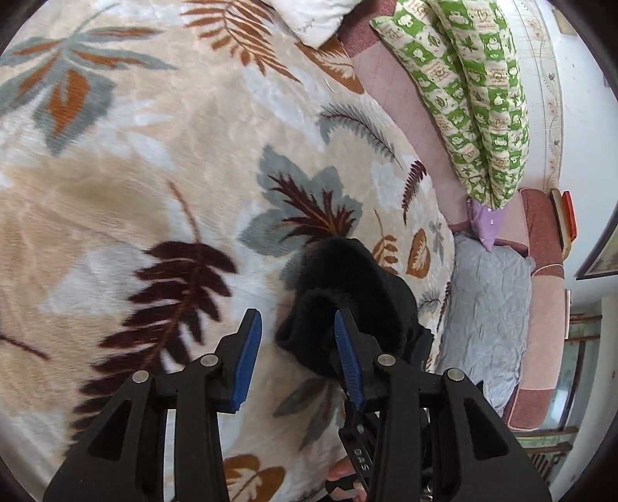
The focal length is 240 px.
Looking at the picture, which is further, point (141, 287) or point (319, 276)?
point (319, 276)

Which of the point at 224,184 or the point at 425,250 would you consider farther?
the point at 425,250

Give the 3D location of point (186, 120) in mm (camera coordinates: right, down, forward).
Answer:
(-74, -88, 128)

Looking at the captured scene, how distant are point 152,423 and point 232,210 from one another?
0.135 m

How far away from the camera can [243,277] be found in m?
0.160

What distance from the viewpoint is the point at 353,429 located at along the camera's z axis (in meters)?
0.135

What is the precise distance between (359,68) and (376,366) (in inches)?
17.65

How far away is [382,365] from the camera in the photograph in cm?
7.3

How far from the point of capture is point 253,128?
17.1 centimetres

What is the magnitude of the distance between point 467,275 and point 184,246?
31.14 inches

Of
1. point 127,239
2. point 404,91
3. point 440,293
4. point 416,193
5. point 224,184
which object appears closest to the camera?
point 127,239

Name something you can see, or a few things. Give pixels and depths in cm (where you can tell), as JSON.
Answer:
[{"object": "grey pillow", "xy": [483, 308], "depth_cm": 56.5}, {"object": "blanket", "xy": [155, 173], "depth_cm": 11.5}, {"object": "pants", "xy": [348, 286]}]

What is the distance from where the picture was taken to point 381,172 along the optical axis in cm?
33.1

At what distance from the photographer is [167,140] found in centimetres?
11.9

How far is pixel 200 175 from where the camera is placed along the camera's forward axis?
5.43 inches

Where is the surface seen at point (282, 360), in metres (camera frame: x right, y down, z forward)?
(-0.012, 0.088, 0.181)

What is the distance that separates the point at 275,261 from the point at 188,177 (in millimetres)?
89

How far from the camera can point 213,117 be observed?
0.144 metres
